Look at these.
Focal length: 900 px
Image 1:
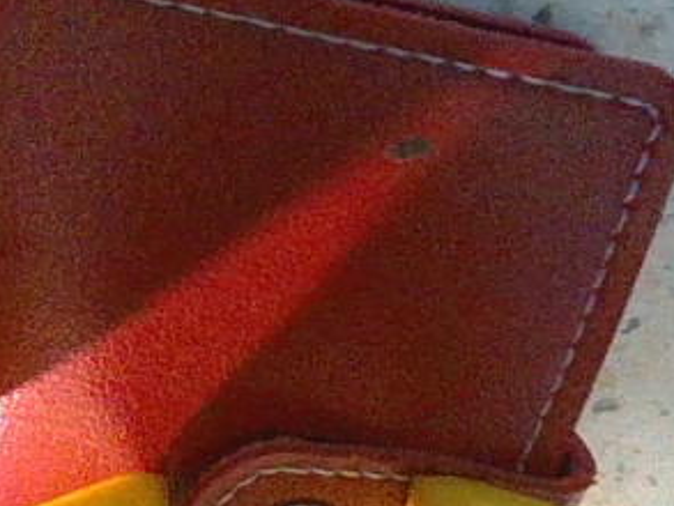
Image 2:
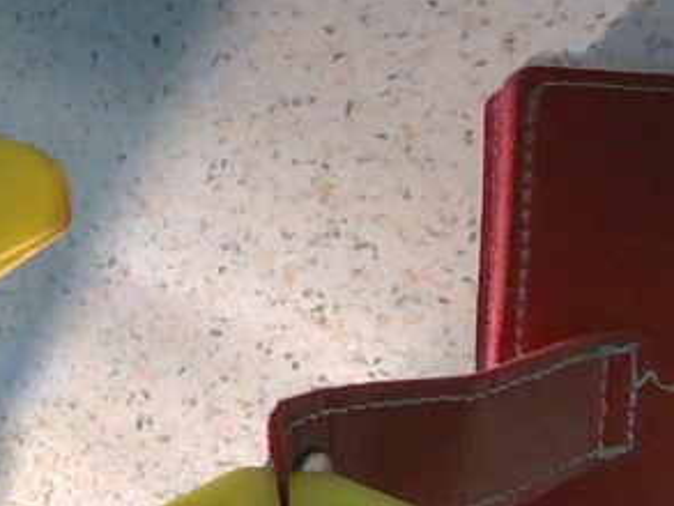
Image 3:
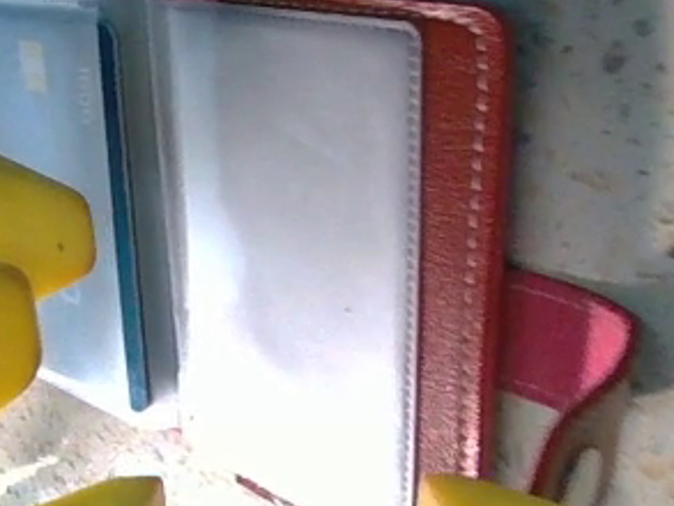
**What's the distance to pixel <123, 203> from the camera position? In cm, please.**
About 17.9 centimeters

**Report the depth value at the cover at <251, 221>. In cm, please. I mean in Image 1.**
About 8.1 centimeters

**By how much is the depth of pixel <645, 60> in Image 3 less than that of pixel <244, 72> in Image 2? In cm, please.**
14.1 centimeters

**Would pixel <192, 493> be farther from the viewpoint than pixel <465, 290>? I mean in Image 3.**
Yes

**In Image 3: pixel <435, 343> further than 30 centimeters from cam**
No

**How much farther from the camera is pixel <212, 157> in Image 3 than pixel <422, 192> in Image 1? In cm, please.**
8.6 centimeters

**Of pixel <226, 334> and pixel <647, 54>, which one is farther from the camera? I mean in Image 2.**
Pixel <226, 334>

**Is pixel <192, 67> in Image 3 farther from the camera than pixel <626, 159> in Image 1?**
Yes

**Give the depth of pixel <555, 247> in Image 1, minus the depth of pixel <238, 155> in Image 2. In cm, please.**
-18.1 centimeters

